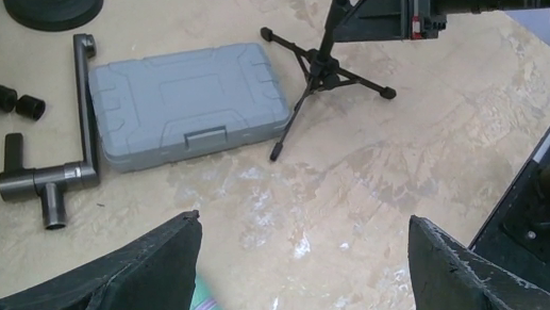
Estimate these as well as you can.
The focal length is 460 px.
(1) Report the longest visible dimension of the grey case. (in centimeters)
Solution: 19.5 cm
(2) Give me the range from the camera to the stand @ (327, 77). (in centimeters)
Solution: 53.3 cm
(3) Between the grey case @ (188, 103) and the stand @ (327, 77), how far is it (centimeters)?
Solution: 15.8 cm
